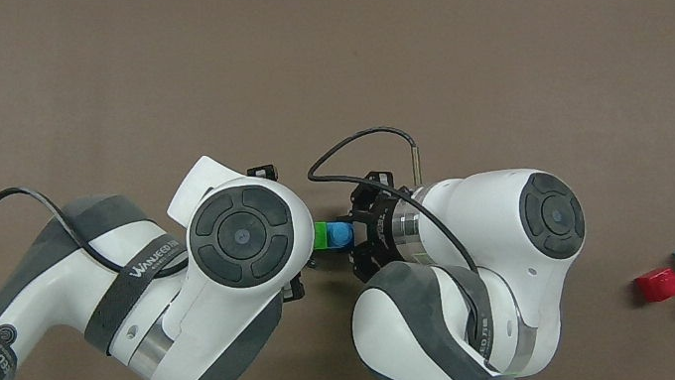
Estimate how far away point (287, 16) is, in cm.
88.7
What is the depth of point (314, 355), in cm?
83.8
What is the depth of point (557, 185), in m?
0.54
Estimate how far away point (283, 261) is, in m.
0.45
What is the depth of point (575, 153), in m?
0.87
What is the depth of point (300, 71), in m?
0.88
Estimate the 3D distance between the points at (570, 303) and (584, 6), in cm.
38.4
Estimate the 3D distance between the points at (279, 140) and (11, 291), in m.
0.46
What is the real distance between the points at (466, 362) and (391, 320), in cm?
6.8
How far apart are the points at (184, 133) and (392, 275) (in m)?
0.45
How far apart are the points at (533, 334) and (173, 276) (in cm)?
28.7
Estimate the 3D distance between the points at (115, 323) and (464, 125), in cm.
53.7
